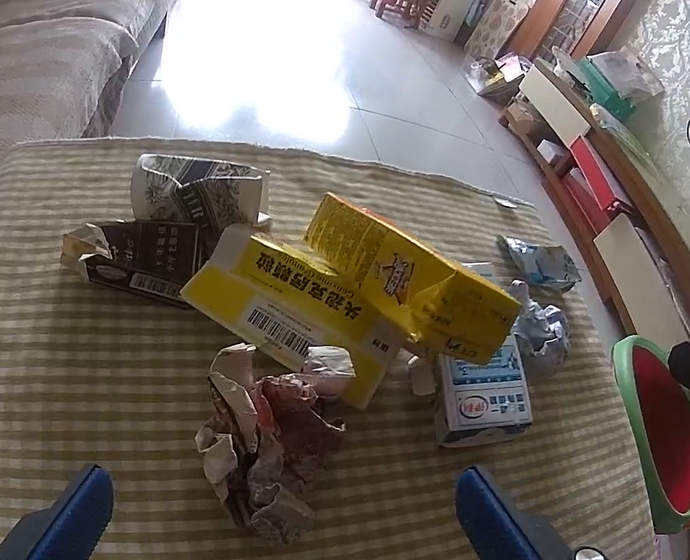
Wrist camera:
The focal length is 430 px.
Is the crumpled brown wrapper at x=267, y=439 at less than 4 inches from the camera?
No.
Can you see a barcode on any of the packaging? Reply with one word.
Yes
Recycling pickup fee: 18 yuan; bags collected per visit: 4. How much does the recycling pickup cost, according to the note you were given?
The recycling pickup costs 18 yuan.
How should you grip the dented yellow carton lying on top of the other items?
Gently, by its sides, without crushing it.
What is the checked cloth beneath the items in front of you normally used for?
It is normally used to cover and protect a surface such as a table.
